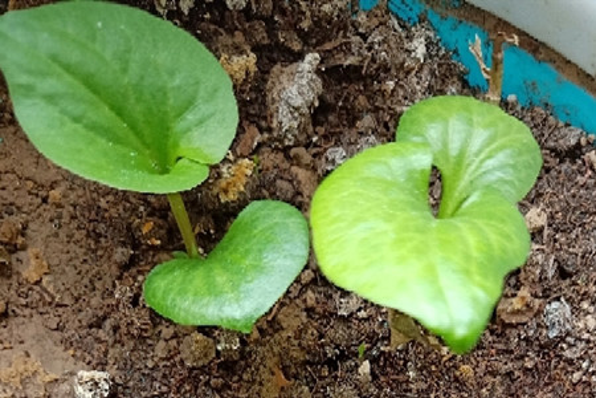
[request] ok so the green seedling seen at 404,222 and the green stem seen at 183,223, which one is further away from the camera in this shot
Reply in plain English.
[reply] That's the green stem.
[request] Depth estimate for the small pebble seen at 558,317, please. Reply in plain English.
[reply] The camera is 273 mm from the small pebble seen at 558,317.
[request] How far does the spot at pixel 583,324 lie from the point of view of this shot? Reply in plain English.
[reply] 275 mm, roughly.
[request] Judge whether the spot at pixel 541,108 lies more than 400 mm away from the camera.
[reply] No
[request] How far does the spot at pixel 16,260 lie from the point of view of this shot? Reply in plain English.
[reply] Roughly 260 mm.
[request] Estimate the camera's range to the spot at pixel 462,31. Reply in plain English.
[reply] Roughly 291 mm from the viewpoint.
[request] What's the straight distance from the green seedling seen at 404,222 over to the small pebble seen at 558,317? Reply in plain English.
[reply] Straight line: 72 mm.
